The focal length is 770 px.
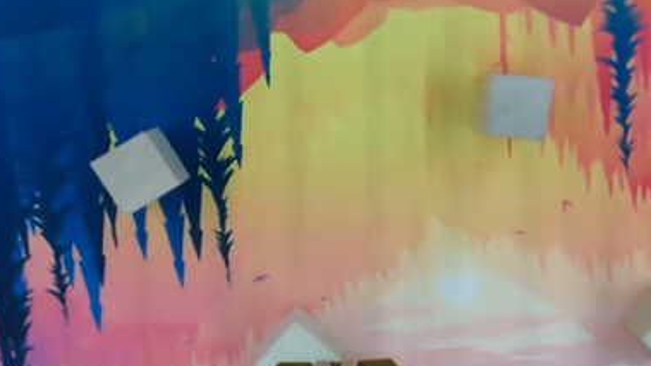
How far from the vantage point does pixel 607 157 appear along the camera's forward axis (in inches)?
15.52

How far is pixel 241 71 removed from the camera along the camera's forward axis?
15.30 inches

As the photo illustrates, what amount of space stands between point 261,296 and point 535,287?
0.467ft

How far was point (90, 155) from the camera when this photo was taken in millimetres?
394

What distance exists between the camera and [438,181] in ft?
1.299

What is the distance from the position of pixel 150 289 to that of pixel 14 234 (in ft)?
0.241

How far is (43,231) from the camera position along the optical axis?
39.9 centimetres

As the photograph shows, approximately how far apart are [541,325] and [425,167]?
4.11 inches

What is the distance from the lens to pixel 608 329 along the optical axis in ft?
1.332

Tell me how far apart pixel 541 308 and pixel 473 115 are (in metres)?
0.108

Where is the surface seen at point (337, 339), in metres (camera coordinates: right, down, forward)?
(0.006, 0.082, 0.405)

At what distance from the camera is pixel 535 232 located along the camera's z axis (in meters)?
0.400

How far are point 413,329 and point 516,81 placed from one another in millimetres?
139

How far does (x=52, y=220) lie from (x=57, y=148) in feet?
0.121

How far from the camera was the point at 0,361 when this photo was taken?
16.03 inches

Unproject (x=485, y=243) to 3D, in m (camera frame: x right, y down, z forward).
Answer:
(0.083, 0.031, 0.400)

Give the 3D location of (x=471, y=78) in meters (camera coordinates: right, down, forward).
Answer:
(0.074, -0.053, 0.389)

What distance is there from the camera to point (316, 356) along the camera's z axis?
14.91 inches
